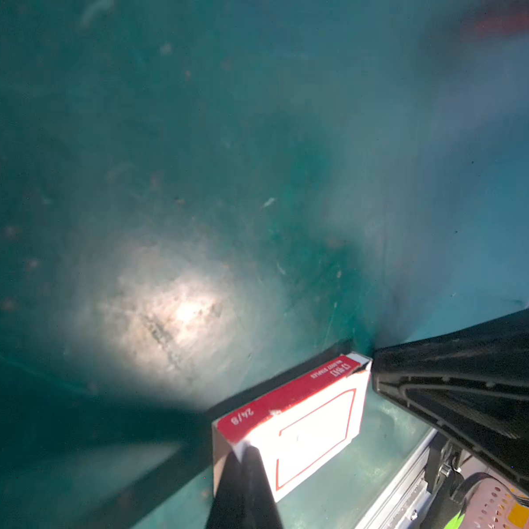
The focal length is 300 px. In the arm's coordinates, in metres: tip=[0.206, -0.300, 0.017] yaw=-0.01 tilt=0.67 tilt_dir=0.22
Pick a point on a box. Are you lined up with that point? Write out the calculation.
Box: at (299, 423)
Where the gripper would land if lowered straight down: (225, 432)
Gap right in the image ≈ 0.025 m
Gap up in the image ≈ -0.002 m
Image right, in the arm's axes = (cos(yaw), sin(yaw)) = (cos(-0.01), sin(-0.01)) = (1.000, -0.010)
Image up, in the arm's axes = (-sin(yaw), cos(yaw)) = (0.010, 1.000)
Move = gap right × image right + gap up × image up = 0.025 × (1.000, -0.010) + (-0.002) × (0.010, 1.000) = (0.025, -0.002) m
Goal = tip + move = (0.206, -0.300) + (0.025, -0.002) = (0.231, -0.302) m
Distance to move = √(0.025² + (-0.002)²) = 0.025 m
Lined up (within 0.02 m)? 0.025 ≥ 0.02, so no
